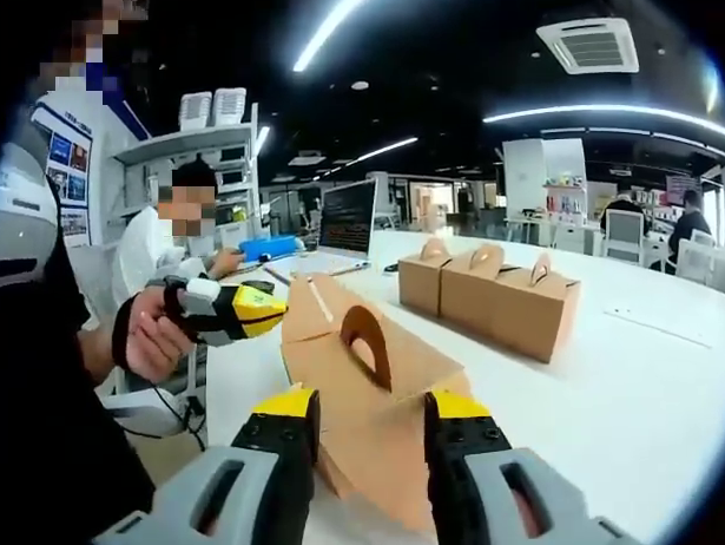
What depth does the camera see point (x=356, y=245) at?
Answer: 31.0 inches
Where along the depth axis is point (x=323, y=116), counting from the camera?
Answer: 138.0 inches
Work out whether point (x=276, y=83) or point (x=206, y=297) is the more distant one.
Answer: point (x=276, y=83)
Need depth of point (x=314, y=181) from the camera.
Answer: 214.3 inches
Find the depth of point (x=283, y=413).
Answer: 3.2 inches
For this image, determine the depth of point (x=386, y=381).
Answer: 5.3 inches
